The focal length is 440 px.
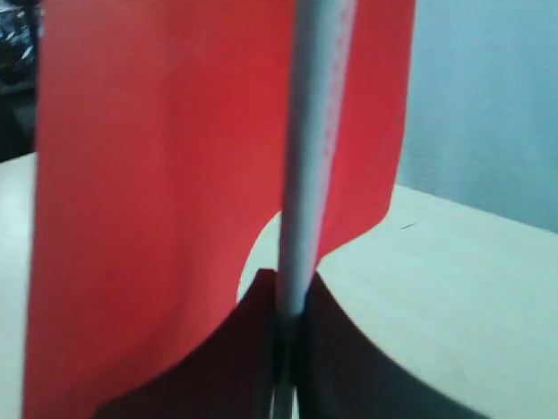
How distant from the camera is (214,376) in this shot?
0.068m

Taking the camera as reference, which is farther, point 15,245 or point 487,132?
point 487,132

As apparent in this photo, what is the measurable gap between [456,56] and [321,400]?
104.6cm

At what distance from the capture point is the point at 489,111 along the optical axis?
96.1 centimetres

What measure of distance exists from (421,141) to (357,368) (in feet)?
3.695

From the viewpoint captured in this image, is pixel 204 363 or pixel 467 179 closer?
pixel 204 363

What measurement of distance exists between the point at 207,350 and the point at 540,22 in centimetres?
96.6

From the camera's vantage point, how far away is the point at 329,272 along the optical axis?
40.1cm

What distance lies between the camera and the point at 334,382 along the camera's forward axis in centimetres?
6.7

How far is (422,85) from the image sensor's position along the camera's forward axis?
1060 millimetres

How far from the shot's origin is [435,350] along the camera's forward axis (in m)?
0.317

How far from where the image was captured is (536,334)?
322 mm

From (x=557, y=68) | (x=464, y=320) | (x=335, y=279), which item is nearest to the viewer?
(x=464, y=320)

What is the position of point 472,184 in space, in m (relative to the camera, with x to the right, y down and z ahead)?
(0.461, -0.059, 1.061)

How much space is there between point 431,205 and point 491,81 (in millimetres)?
592

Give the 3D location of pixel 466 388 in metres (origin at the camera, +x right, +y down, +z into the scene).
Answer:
(0.120, 0.114, 0.291)

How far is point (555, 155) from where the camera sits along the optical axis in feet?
2.935

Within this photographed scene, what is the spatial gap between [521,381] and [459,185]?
2.838ft

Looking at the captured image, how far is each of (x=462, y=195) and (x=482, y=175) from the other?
0.255 ft

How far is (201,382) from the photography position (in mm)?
66

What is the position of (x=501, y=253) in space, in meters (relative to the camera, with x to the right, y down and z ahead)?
(0.199, 0.040, 0.403)

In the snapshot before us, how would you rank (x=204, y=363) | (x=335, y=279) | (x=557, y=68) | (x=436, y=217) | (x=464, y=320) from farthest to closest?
(x=557, y=68) → (x=436, y=217) → (x=335, y=279) → (x=464, y=320) → (x=204, y=363)

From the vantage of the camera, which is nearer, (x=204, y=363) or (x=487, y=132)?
(x=204, y=363)
